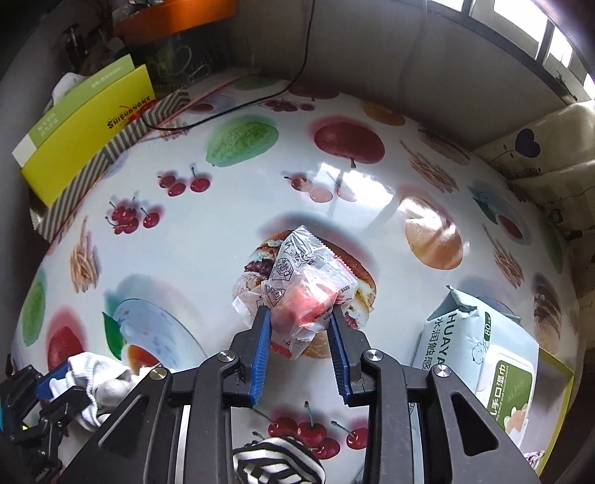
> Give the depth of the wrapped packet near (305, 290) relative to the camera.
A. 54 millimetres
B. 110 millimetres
B
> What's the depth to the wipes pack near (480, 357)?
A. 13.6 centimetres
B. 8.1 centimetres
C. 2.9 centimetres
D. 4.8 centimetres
B
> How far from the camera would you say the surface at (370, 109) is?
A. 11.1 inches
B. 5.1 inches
A
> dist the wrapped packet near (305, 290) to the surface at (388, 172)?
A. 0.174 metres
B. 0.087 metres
A
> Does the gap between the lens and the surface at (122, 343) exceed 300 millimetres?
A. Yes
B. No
B
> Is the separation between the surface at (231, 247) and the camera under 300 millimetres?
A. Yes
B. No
A
